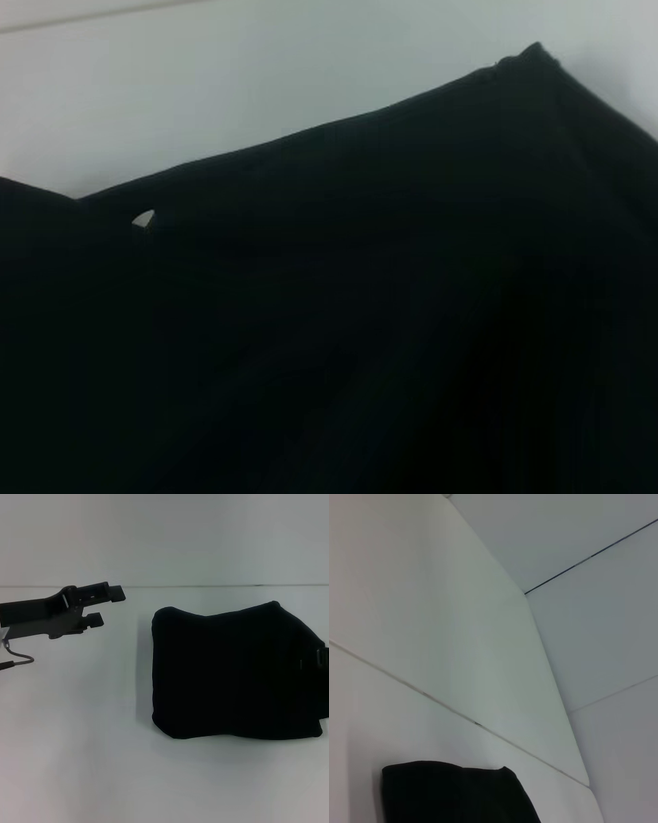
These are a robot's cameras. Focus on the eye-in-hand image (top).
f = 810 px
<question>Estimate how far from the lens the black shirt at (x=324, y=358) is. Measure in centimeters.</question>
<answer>26.5 cm</answer>
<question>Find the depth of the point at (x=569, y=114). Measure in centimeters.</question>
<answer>25.9 cm</answer>
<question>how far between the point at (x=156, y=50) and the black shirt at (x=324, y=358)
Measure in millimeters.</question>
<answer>171 mm</answer>
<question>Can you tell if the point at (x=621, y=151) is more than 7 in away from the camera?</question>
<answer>yep</answer>
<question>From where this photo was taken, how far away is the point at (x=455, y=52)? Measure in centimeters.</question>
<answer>29.0 cm</answer>
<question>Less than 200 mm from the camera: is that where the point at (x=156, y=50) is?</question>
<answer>nope</answer>
